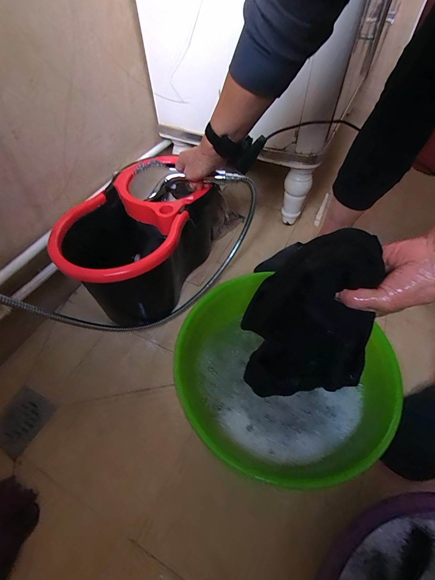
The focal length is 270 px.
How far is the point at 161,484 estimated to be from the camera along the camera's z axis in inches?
18.53

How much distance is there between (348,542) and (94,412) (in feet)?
1.49

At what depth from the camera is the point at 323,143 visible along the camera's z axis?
0.67 metres

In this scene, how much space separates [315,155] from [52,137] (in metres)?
0.58

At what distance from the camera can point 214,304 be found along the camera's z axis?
21.82 inches

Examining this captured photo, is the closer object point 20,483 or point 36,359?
point 20,483

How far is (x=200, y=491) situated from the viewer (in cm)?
47.2

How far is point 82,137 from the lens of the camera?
59.6cm

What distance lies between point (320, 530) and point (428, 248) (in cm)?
43.9

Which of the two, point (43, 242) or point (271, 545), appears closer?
point (271, 545)

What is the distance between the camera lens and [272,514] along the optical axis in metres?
0.45

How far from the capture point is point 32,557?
400mm

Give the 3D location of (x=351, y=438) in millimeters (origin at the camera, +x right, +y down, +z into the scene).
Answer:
(211, 235, 432)

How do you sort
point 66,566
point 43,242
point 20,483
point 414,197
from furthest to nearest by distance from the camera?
point 414,197
point 43,242
point 20,483
point 66,566

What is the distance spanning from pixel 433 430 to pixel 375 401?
133 millimetres

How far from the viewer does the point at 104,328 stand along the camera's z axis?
56.7 centimetres

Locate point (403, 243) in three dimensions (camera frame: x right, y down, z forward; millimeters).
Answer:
(202, -50, 297)

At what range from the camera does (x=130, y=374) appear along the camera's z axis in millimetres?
592

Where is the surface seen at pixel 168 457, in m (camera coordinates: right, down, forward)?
(-0.089, 0.303, 0.497)

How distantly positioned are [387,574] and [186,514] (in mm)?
286

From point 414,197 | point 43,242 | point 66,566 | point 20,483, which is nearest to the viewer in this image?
point 66,566

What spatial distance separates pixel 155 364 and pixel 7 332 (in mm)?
337

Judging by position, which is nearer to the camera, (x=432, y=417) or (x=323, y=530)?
(x=323, y=530)
